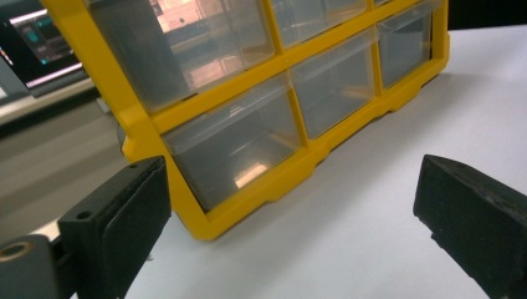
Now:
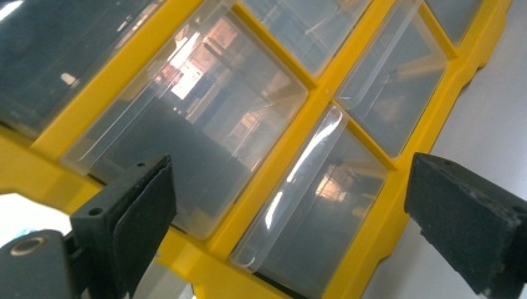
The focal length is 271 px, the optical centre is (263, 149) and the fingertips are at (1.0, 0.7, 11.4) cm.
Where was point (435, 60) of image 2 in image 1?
[368, 92]
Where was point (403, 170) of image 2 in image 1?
[311, 149]
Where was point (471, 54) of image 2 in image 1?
[389, 98]
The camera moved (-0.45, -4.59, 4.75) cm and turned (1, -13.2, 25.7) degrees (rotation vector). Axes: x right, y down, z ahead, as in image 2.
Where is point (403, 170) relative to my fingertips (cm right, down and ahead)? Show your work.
In image 1: (311, 149)
Lens distortion: small
Without the rotation = (311, 149) rotated by (-1, 13.2, -25.7) degrees = (373, 117)
Disparity in y = 117 − 170 = -53 px
Pixels from centre = 117 − 149 = -32 px
Depth = (focal length × move down − pixels from centre × move ahead) / disparity = (271 × (-4.59) − (-32) × 4.75) / (-53) = (-1243.89 − (-152)) / (-53) = -1091.89 / (-53) = 20.6 cm
Right of the camera = (x − centre x) × depth / focal length = (403 − 263) × 20.6 / 271 = 10.6 cm
Down from the camera = (y − centre y) × depth / focal length = (170 − 149) × 20.6 / 271 = 1.6 cm
Offset = (right, down, depth) − fingertips = (10.6, 1.6, 20.6) − (1.0, 0.7, 11.4) = (9.6, 0.9, 9.2) cm
Would the fingertips close on that exact spot? no
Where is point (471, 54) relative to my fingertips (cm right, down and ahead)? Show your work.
In image 1: (389, 98)
Lens distortion: small
Without the rotation = (389, 98) rotated by (-1, 13.2, -25.7) degrees = (432, 25)
Disparity in x = 432 − 471 = -39 px
Pixels from centre = 432 − 263 = 169 px
Depth = (focal length × move right − pixels from centre × move ahead) / disparity = (271 × (-0.45) − 169 × 4.75) / (-39) = (-121.95 − 802.75) / (-39) = -924.7 / (-39) = 23.7 cm
Right of the camera ≈ 18.4 cm
Down from the camera ≈ -8.4 cm
Offset = (right, down, depth) − fingertips = (18.4, -8.4, 23.7) − (1.0, 0.7, 11.4) = (17.4, -9.1, 12.3) cm
Would the fingertips close on that exact spot? no
